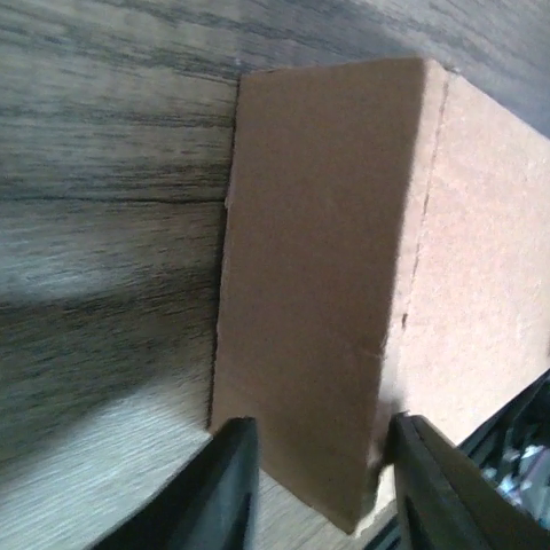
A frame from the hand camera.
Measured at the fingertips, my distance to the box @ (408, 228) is 49 millimeters.
